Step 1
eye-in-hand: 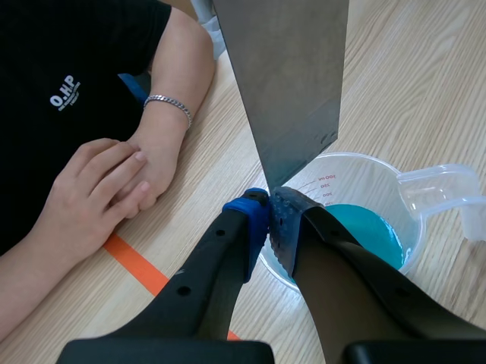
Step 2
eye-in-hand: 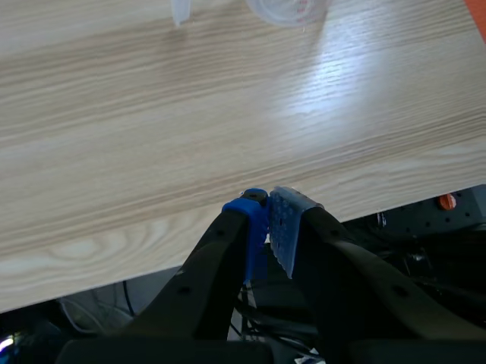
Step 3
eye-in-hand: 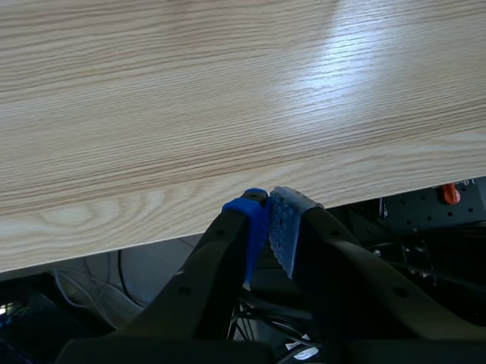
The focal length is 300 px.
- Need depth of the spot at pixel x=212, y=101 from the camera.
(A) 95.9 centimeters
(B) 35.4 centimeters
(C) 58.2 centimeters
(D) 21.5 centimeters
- D
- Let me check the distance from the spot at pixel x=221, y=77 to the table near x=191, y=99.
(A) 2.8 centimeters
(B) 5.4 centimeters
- A
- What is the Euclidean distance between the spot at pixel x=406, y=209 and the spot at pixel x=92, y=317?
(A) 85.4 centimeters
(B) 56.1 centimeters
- A
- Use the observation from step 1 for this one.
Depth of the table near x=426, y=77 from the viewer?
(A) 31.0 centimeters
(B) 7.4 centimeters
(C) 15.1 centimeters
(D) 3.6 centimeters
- A
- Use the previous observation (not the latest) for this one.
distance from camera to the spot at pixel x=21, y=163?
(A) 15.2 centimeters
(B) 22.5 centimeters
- B
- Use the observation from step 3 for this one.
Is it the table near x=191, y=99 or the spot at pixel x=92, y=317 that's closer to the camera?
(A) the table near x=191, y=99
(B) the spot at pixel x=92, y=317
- A
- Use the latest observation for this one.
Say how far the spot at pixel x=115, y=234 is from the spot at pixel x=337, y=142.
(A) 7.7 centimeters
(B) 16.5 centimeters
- B
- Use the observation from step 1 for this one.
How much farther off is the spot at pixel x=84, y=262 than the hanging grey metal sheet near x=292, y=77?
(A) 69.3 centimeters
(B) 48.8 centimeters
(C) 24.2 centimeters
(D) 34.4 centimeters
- C
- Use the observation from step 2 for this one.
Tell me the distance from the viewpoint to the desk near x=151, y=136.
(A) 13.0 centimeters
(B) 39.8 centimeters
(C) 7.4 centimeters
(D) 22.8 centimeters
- D
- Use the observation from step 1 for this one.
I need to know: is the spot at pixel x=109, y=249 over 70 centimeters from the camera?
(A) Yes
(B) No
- B
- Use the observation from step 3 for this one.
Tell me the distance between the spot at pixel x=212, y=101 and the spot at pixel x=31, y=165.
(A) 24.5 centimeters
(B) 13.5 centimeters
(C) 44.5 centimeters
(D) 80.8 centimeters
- B
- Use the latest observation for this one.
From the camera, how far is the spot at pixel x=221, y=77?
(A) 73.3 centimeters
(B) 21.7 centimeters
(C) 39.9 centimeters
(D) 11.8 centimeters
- B
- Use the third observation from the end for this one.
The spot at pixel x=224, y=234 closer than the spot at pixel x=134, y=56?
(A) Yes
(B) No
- A
